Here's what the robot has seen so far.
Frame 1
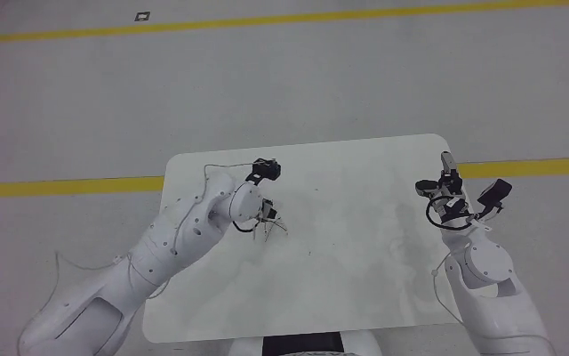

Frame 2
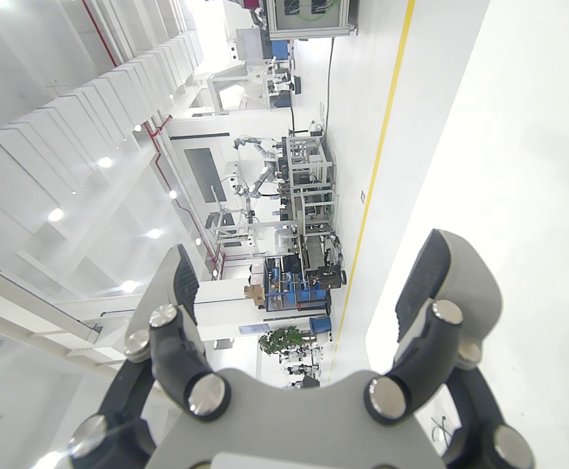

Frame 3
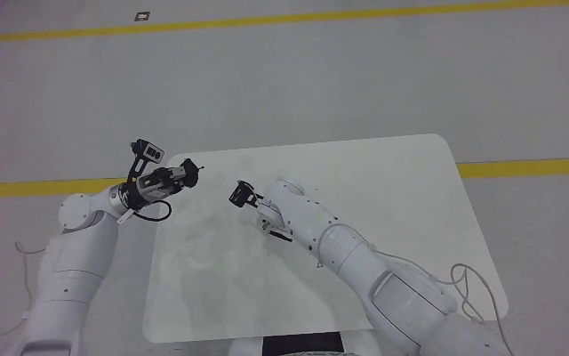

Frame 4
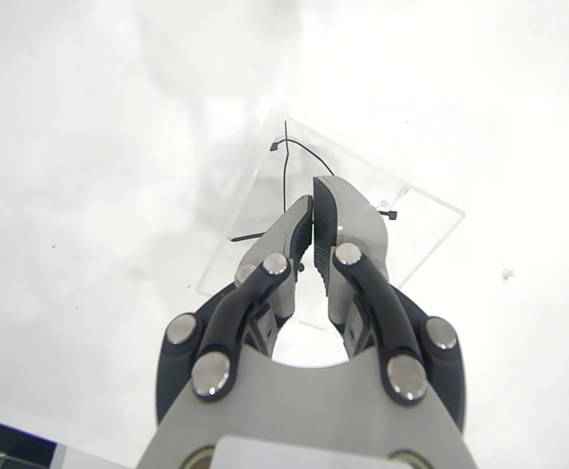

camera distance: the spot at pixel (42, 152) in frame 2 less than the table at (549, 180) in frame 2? no
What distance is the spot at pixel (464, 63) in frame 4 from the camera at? Its depth is about 0.4 feet.
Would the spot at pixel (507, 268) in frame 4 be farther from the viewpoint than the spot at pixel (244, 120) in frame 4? yes
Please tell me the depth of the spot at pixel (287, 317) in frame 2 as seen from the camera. 19.5 feet.
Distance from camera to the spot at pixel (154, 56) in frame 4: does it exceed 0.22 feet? yes
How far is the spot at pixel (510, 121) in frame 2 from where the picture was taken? Close to 0.7 feet.
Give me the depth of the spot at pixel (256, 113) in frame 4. Somewhere near 0.4 feet.
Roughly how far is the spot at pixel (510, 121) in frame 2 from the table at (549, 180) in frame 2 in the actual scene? Straight line: 0.2 feet.
